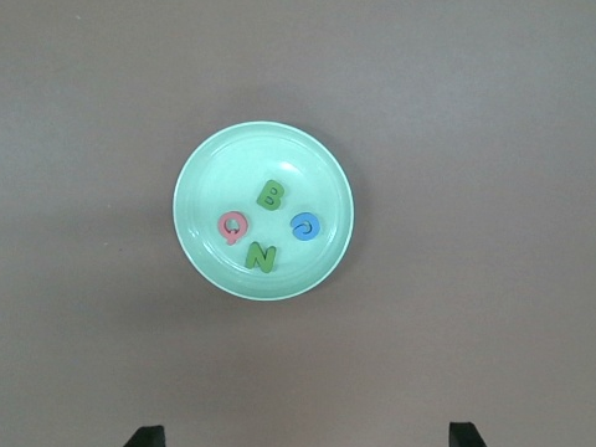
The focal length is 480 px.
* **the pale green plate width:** 8 inches
